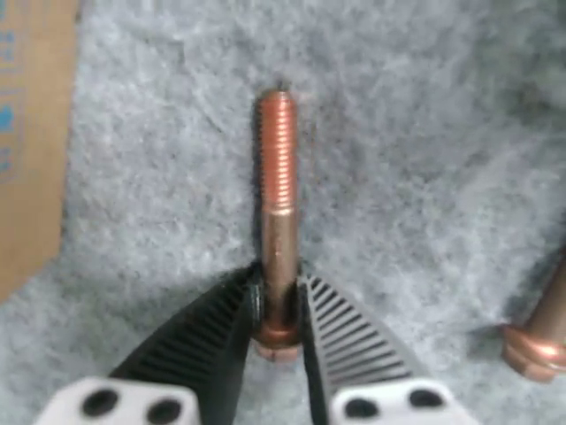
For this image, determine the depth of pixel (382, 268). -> 4.4 inches
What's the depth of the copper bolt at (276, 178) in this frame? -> 3.8 inches
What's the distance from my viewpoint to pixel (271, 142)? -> 3.7 inches
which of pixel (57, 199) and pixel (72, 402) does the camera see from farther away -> pixel (57, 199)
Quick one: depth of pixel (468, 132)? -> 3.7 inches
